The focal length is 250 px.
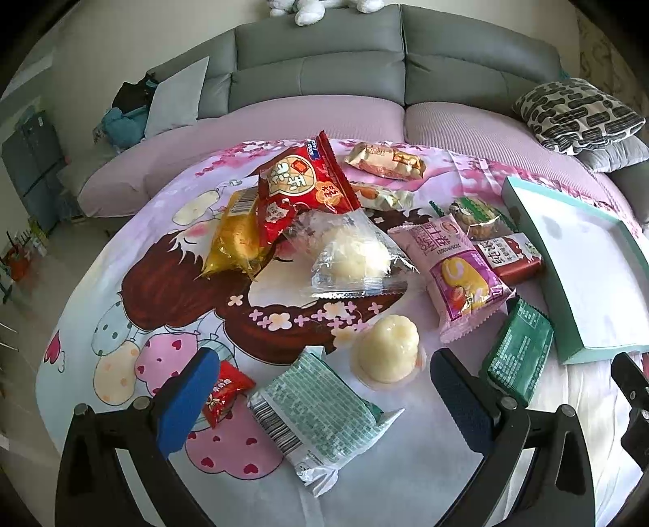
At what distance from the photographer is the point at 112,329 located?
0.174 meters

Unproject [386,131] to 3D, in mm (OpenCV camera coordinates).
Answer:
(142, -333, 479)

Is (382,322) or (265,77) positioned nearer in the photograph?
(382,322)

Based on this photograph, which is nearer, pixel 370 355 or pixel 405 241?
pixel 370 355

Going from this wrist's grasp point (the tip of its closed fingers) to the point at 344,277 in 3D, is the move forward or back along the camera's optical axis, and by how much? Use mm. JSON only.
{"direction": "forward", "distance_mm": 37}

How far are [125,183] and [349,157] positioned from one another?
86.0cm

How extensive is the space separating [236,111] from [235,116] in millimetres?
137

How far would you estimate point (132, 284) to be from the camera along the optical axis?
0.686 feet

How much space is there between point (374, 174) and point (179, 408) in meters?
0.318

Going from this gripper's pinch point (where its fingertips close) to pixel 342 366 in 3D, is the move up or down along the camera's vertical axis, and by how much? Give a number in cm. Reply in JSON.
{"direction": "down", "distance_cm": 2.2}

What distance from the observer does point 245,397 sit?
0.145 m

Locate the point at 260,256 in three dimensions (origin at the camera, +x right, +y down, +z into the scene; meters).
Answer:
(-0.054, -0.020, 0.208)

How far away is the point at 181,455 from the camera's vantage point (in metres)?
0.114

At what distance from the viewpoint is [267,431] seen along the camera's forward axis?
109 millimetres

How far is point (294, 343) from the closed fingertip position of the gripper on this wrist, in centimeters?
4.3

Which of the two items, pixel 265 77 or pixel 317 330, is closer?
pixel 317 330

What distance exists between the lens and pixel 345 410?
0.111m

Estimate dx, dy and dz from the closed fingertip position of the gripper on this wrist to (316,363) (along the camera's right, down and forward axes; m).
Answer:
(-0.003, 0.011, 0.001)

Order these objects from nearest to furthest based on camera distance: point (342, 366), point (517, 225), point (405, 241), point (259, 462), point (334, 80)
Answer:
1. point (259, 462)
2. point (342, 366)
3. point (405, 241)
4. point (517, 225)
5. point (334, 80)

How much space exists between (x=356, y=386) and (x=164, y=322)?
166 mm

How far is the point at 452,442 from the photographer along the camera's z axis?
111 mm

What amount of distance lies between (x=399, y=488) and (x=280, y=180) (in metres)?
0.210

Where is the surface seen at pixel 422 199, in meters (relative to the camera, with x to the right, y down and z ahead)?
(0.113, -0.091, 0.260)

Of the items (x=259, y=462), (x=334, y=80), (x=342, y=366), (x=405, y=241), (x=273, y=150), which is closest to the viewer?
(x=259, y=462)

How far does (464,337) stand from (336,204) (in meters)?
0.132

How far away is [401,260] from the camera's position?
0.171 metres

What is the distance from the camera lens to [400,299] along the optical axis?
184mm
